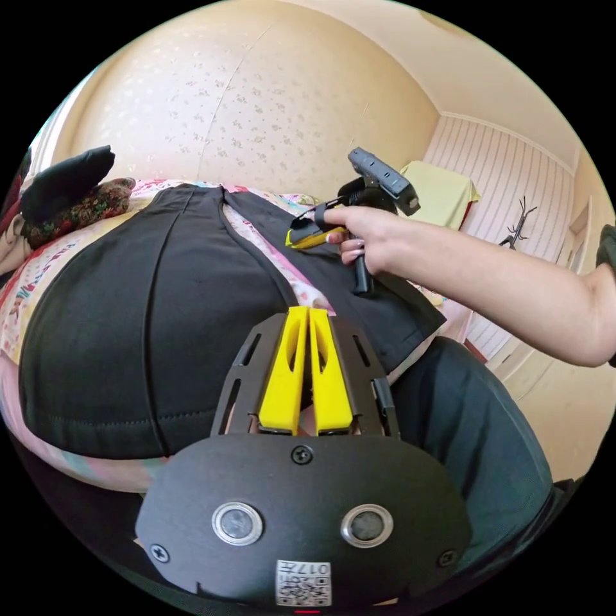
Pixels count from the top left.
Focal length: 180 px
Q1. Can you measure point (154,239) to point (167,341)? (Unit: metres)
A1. ~0.199 m

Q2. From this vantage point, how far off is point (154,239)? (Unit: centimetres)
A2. ~19.2 cm

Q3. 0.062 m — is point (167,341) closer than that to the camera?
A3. no

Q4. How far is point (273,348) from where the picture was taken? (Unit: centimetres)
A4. ~9.1 cm

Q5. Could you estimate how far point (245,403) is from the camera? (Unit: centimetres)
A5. ~6.6 cm

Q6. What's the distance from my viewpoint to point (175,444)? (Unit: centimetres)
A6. ~7.7 cm

